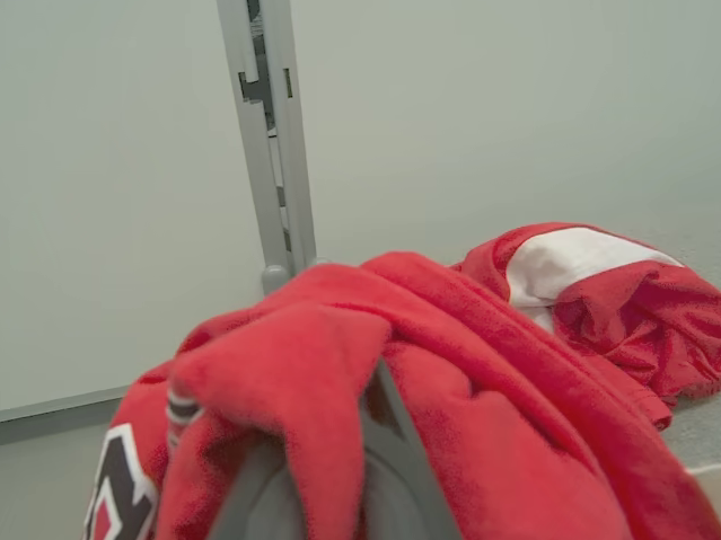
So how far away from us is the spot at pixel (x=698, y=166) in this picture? 95.4 cm
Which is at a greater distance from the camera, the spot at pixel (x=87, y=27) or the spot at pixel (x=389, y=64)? the spot at pixel (x=389, y=64)
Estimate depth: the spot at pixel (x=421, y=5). 74.6 cm
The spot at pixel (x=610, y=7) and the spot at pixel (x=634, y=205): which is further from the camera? the spot at pixel (x=634, y=205)
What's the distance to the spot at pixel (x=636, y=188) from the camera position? 94.2 cm
